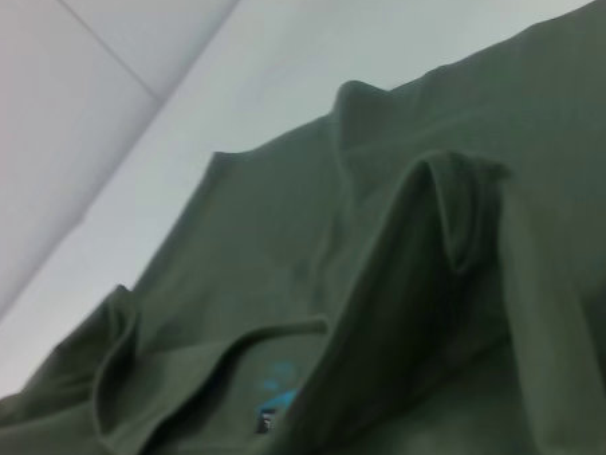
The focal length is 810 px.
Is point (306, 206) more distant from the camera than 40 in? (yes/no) No
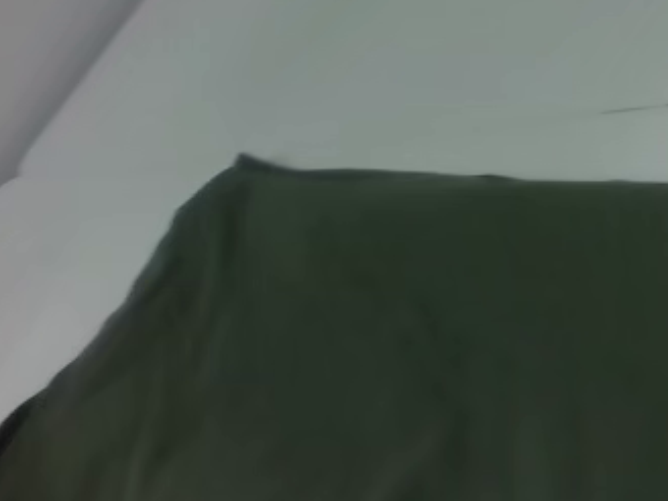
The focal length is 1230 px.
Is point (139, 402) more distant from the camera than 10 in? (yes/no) Yes
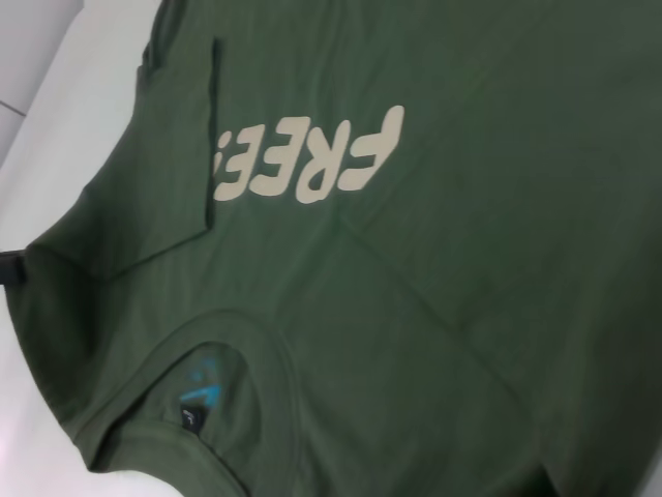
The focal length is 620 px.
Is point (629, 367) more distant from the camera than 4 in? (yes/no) Yes
